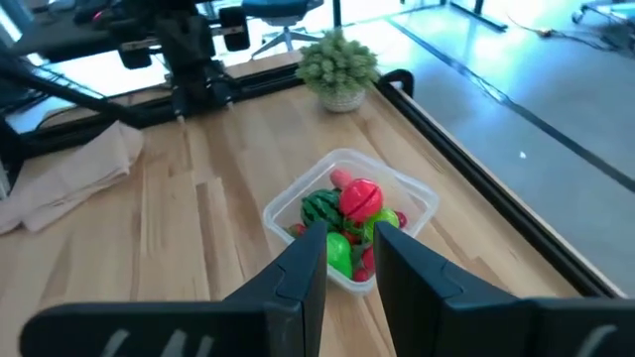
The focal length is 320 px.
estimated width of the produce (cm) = 6.0
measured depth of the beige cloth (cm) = 54.6
